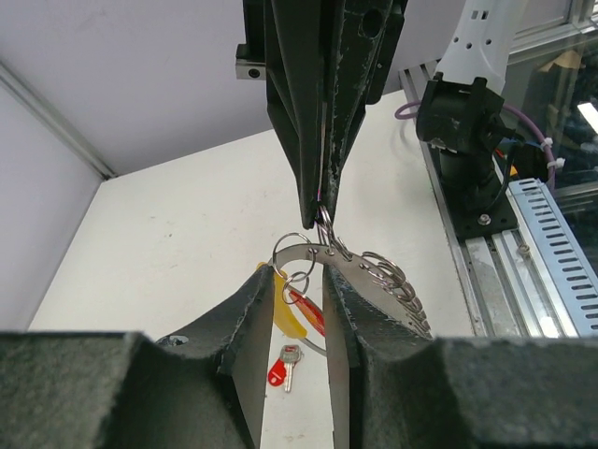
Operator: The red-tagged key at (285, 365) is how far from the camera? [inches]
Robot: That's 16.6 in.
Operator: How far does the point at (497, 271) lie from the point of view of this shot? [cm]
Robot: Somewhere near 40.8 cm.
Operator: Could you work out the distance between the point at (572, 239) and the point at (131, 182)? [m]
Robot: I get 0.793 m.
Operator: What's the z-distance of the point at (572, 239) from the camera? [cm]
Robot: About 39.7 cm.
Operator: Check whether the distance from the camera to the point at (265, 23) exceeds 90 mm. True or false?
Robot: True
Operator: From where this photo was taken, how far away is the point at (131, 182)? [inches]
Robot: It's roughly 31.7 in from the lens.
